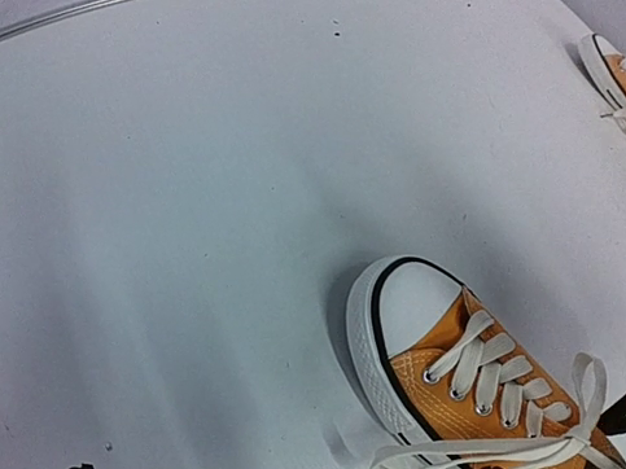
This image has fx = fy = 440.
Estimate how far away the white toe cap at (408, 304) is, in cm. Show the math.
True span ≈ 3.6 cm
Opposite edges: (383, 279), (432, 328)
Apparent span = sqrt((432 - 383)^2 + (328 - 279)^2) = 69 px
Distance from the camera = focal length * true span / apparent span = 440 * 3.6 / 69 = 23.0 cm
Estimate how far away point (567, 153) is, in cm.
36.1
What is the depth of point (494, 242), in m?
0.30
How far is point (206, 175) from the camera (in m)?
0.28
